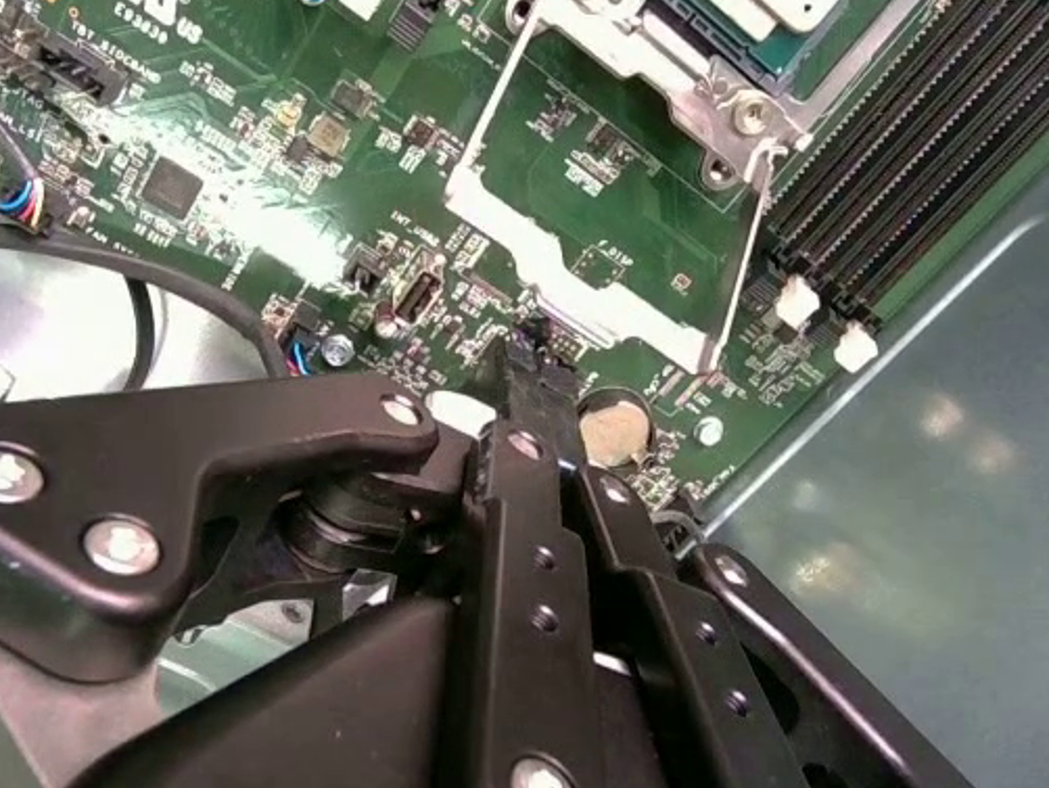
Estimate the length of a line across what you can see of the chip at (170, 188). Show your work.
Actual span ≈ 1.2 cm
Edges: (148, 176), (196, 202)
Apparent span = sqrt((196 - 148)^2 + (202 - 176)^2) = 55 px
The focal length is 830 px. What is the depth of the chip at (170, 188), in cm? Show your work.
Distance = focal length * actual span / apparent span = 830 * 1.2 / 55 = 18.1 cm
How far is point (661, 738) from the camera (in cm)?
8.5
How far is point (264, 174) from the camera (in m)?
0.186
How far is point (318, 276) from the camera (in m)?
0.198
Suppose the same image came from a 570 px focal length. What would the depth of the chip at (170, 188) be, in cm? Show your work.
Distance = focal length * actual span / apparent span = 570 * 1.2 / 55 = 12.4 cm
